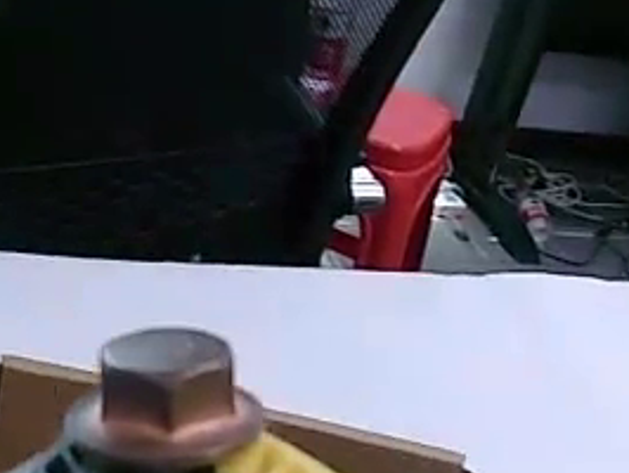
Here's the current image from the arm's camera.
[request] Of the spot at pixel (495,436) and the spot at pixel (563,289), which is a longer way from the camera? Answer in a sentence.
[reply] Of the spot at pixel (495,436) and the spot at pixel (563,289), the more remote from the camera is the spot at pixel (563,289).
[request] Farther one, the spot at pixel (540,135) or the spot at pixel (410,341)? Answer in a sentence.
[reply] Seen from the camera, of the spot at pixel (540,135) and the spot at pixel (410,341) the further one is the spot at pixel (540,135).
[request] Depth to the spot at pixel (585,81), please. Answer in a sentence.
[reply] The estimated depth of the spot at pixel (585,81) from the camera is 220.7 cm.
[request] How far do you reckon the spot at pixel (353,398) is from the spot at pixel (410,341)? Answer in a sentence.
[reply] The real-world distance between the spot at pixel (353,398) and the spot at pixel (410,341) is approximately 7.7 cm.
